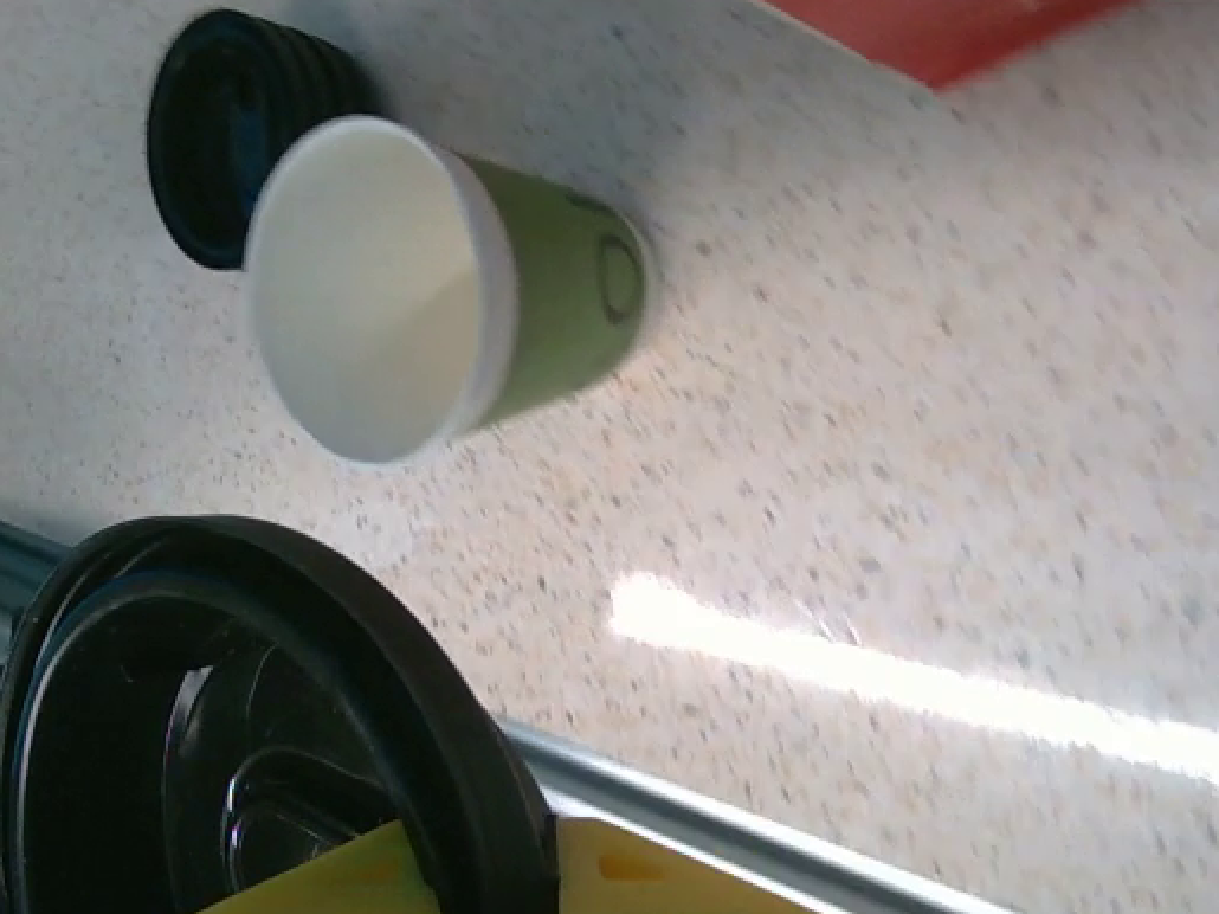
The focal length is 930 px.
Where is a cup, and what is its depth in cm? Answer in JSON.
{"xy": [436, 294], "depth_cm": 31.3}
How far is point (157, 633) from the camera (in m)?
0.113
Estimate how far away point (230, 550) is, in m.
0.091
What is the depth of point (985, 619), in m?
0.263
